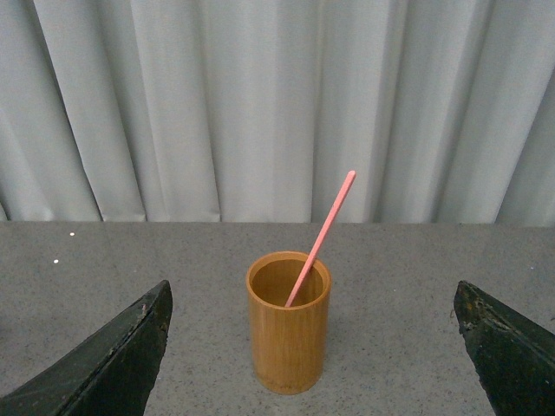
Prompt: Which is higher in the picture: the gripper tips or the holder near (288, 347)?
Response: the gripper tips

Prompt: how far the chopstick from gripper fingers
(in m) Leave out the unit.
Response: 0.240

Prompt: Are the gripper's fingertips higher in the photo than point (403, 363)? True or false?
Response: true

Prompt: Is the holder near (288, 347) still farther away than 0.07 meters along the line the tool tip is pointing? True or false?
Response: true

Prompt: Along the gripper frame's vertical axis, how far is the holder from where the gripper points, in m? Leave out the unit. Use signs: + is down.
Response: +0.198

